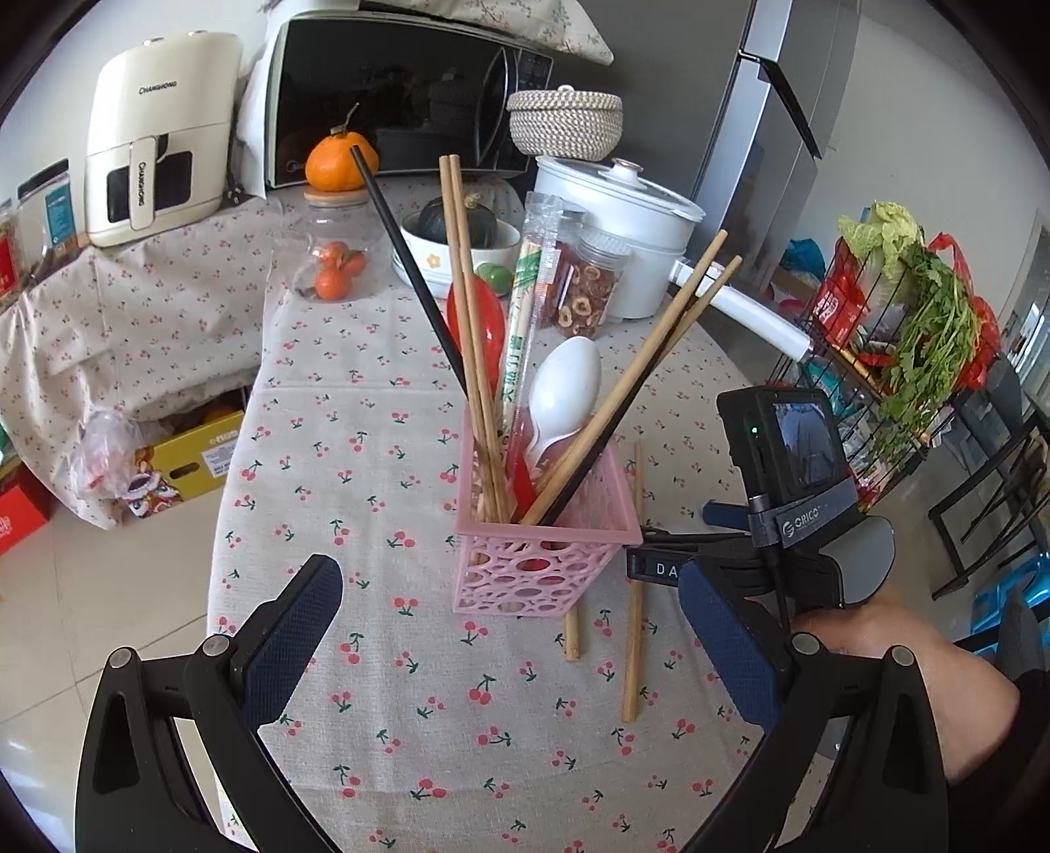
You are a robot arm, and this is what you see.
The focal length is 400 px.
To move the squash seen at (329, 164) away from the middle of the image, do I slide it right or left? left
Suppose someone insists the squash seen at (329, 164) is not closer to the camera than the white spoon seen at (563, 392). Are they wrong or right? right
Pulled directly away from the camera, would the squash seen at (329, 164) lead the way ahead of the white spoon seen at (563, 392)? yes
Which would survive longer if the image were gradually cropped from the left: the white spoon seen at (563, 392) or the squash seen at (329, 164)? the white spoon
